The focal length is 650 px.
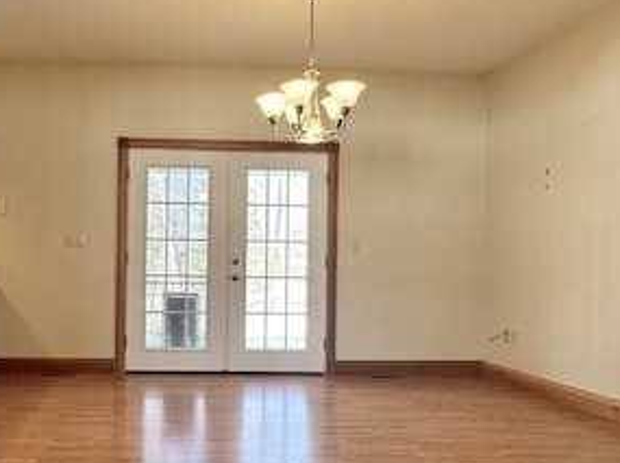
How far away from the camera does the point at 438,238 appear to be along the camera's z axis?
6.27 m

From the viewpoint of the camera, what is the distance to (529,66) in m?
5.73

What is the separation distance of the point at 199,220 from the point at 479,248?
2572 mm

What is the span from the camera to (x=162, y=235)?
566cm

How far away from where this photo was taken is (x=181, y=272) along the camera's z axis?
5.69 metres

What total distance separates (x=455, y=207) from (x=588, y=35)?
182cm

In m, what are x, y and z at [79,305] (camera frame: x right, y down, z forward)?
(-2.03, 0.65, 5.43)

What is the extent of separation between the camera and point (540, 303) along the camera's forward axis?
17.8 ft

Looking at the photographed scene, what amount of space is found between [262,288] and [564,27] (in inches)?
119

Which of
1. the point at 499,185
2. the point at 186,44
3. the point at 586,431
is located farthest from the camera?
the point at 499,185

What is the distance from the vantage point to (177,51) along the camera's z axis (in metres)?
5.36

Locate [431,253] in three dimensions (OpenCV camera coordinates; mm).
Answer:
(1042, 211, 6249)

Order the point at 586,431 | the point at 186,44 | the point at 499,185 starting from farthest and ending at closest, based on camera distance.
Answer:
the point at 499,185 → the point at 186,44 → the point at 586,431

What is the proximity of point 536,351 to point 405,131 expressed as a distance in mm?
2169

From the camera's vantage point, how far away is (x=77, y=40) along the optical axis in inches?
195

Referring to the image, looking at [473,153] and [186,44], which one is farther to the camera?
[473,153]

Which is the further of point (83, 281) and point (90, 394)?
point (83, 281)

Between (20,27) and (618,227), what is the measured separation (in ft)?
14.2

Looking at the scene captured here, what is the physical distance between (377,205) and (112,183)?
239 cm

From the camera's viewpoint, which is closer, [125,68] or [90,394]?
[90,394]

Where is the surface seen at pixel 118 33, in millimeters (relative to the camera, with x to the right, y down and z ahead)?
(-1477, -1513, 4876)

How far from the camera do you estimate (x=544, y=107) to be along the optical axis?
18.0 feet

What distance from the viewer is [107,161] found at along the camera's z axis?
18.2 feet
